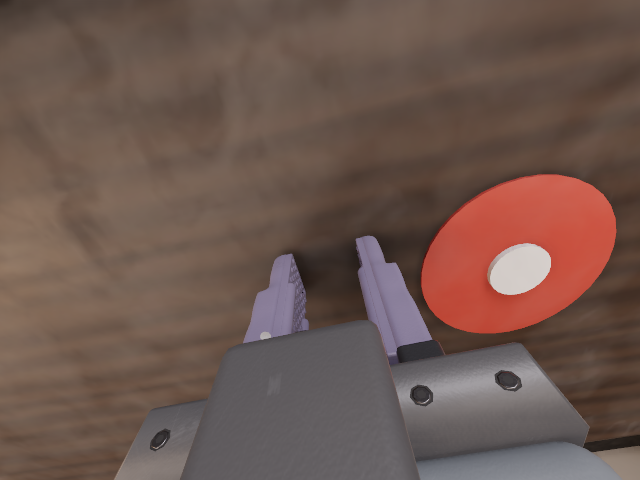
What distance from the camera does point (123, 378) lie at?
0.668 ft

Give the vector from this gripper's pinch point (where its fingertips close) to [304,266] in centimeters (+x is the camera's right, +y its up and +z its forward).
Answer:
(-1.4, 0.0, 0.3)

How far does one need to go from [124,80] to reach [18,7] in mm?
39

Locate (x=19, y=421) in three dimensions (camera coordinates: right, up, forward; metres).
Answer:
(-0.238, -0.144, 0.226)

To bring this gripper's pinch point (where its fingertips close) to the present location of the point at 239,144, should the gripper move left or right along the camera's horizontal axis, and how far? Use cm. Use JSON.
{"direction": "left", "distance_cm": 4.2}

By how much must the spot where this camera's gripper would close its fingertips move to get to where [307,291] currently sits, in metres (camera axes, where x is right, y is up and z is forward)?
(-0.013, -0.016, 0.012)

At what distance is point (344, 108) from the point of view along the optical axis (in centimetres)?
12.3

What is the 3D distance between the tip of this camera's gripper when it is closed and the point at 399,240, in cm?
4.1

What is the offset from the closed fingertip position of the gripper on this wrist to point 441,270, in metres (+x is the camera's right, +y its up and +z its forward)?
(0.062, -0.002, 0.001)

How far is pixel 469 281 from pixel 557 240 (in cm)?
4.8

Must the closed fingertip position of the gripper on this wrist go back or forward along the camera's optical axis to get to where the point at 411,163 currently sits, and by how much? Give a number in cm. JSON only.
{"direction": "back", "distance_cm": 2.3}

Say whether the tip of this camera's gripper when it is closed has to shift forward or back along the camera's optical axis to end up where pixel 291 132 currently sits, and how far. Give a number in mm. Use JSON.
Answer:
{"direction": "back", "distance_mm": 31}

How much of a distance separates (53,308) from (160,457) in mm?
166

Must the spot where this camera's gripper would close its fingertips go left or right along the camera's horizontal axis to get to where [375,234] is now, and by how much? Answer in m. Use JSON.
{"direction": "right", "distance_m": 0.024}

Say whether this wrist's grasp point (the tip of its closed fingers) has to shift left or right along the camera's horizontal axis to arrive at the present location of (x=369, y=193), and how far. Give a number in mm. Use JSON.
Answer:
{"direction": "right", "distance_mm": 19}

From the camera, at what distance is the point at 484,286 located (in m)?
0.164

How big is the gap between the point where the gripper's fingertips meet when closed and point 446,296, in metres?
0.072

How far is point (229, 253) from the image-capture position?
156 mm

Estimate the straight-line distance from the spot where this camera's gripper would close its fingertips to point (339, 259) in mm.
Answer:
7

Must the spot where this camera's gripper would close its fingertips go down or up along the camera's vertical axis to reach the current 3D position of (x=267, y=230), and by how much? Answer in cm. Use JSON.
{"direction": "up", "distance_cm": 2.0}
